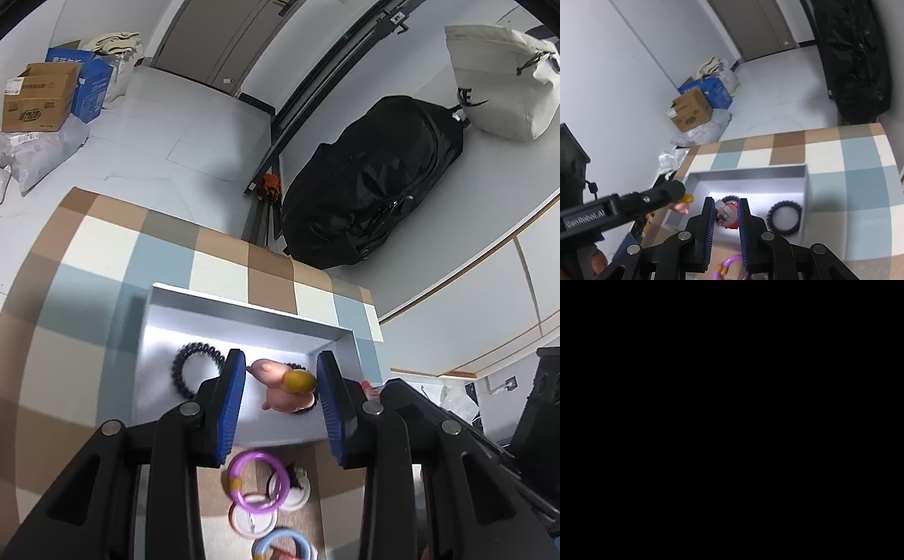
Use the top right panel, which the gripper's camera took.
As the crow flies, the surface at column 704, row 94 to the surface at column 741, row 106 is 32.5 cm.
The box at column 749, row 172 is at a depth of 22.0 cm.
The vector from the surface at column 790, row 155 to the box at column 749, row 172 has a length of 9.9 cm.
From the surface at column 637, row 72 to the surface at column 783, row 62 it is 156.1 cm.
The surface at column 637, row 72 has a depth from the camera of 104.2 cm.
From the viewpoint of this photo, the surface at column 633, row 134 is 99.6 cm away.
